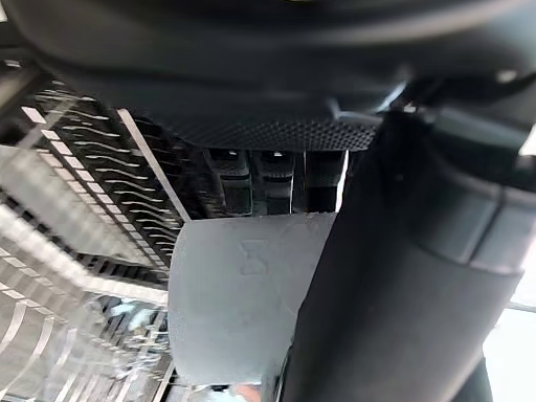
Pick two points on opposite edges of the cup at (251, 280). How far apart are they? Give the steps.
Physical size ~ 5.2 cm
Edges: (250, 218), (253, 382)
Size in pixels = sqrt((253 - 250)**2 + (382 - 218)**2) = 164 px
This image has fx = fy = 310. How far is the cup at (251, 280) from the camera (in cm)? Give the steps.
Depth = focal length * physical size / size in pixels = 310 * 5.2 / 164 = 9.8 cm
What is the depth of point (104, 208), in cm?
46.4
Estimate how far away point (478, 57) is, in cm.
4.1
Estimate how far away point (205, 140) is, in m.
0.082
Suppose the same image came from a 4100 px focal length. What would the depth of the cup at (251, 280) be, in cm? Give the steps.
Depth = focal length * physical size / size in pixels = 4100 * 5.2 / 164 = 130.0 cm
